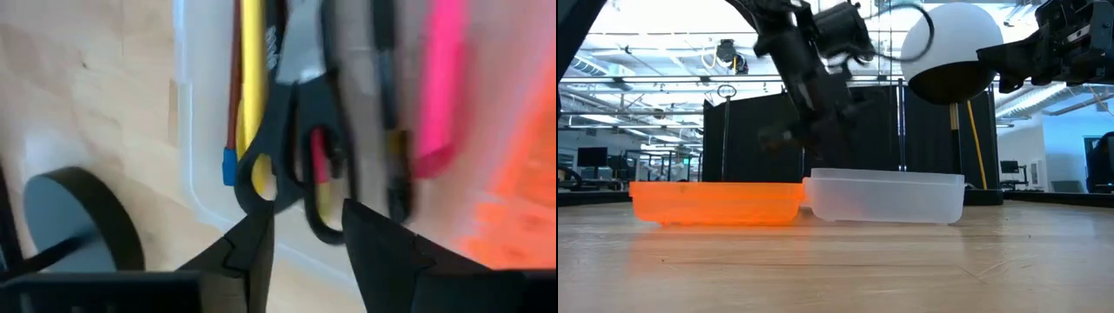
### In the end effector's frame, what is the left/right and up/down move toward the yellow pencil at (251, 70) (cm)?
left 2.3 cm / up 4.9 cm

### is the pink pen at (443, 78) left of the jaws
no

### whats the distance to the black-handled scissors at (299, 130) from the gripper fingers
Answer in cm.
3.4 cm

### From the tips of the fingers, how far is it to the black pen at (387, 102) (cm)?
5.4 cm

